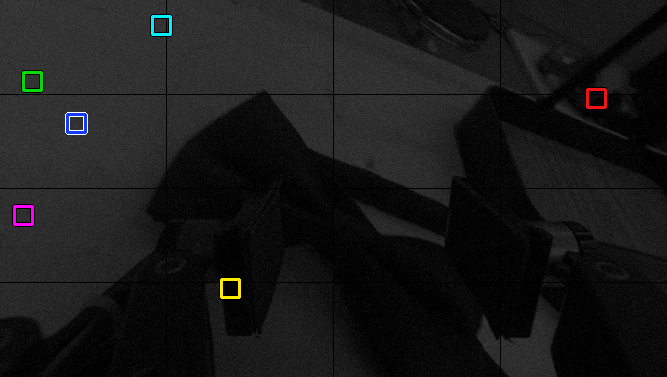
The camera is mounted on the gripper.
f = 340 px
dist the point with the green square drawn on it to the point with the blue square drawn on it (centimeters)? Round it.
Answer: 2 centimeters.
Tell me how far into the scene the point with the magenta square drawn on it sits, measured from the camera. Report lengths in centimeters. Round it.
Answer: 10 centimeters.
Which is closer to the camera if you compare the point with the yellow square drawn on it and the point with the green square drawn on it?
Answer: The point with the yellow square drawn on it.
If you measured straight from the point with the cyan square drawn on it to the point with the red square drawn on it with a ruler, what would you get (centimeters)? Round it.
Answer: 238 centimeters.
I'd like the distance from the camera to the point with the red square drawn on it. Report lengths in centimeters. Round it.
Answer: 190 centimeters.
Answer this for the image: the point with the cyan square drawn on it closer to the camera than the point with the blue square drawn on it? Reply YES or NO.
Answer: NO.
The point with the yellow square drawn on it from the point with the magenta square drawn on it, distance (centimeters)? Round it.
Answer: 8 centimeters.
